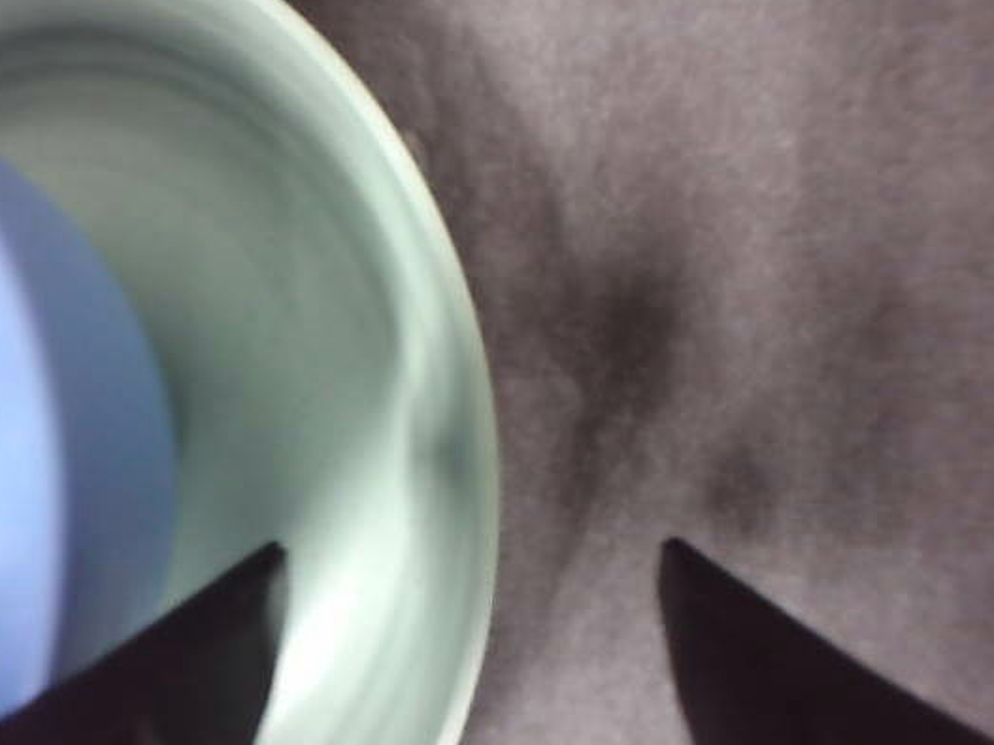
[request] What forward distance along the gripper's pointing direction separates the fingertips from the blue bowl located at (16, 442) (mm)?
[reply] The fingertips would draw even with the blue bowl located at (16, 442) after a forward move of 52 millimeters.
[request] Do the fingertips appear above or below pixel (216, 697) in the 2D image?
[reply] In the 2D image, the fingertips are above pixel (216, 697).
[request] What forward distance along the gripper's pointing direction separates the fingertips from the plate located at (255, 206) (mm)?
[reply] The fingertips would draw even with the plate located at (255, 206) after a forward move of 62 millimeters.
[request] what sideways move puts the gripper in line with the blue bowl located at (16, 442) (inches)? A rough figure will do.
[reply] I need to move sideways to line up with the blue bowl located at (16, 442), and the move is 4 inches left.
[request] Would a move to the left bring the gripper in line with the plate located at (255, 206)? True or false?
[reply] True.
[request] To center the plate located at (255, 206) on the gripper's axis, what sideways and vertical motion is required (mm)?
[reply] In the end effector's frame, pointing the fingers straight at the plate located at (255, 206) calls for a shift of 43 millimeters left and 41 millimeters up.
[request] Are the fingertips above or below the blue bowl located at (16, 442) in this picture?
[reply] The fingertips appear below the blue bowl located at (16, 442) in the picture.
